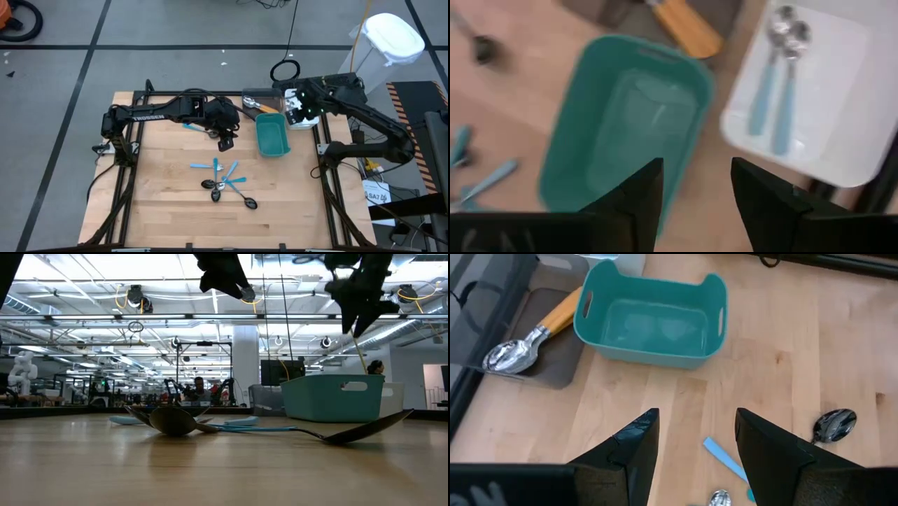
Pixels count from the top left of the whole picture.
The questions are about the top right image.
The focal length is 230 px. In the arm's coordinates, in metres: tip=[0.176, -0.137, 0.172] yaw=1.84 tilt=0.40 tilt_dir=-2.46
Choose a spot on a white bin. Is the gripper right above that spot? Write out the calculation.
White bin: pixel (842, 105)
Spot straight below the gripper: (706, 142)
Error right in the picture ≈ 0.158 m
Error up in the picture ≈ 0.048 m
Picture right, in the arm's axes = (cos(yaw), sin(yaw)) = (cos(1.84), sin(1.84)) = (-0.266, 0.964)
Picture up, in the arm's axes = (-sin(yaw), cos(yaw)) = (-0.964, -0.266)
Move = error right × picture right + error up × picture up = 0.158 × (-0.266, 0.964) + 0.048 × (-0.964, -0.266) = (-0.088, 0.140) m
Target = tip + move = (0.176, -0.137) + (-0.088, 0.140) = (0.088, 0.003) m
Length of the move = √((-0.088)² + 0.140²) = 0.165 m
Lined up (within 0.02 m)? 0.165 ≥ 0.02, so no
